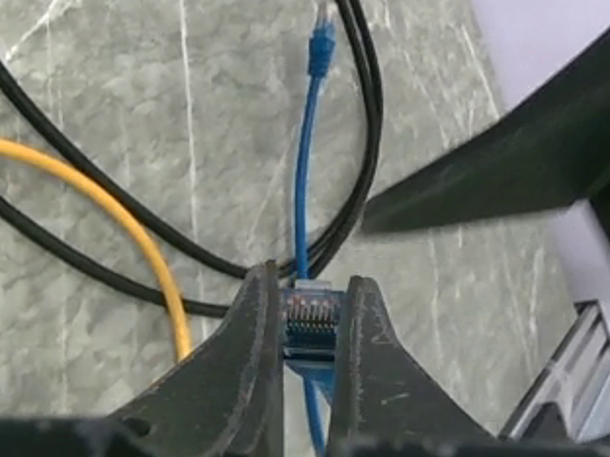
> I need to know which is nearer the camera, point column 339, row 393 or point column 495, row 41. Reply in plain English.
Between point column 339, row 393 and point column 495, row 41, the one that comes first in depth is point column 339, row 393.
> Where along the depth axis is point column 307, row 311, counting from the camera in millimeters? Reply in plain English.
Seen from the camera, point column 307, row 311 lies at a depth of 124 millimetres.
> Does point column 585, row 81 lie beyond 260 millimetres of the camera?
No.
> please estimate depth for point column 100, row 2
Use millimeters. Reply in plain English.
From the viewpoint of this photo, point column 100, row 2 is 365 millimetres away.
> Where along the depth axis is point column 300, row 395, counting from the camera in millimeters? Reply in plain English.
The depth at point column 300, row 395 is 88 millimetres.
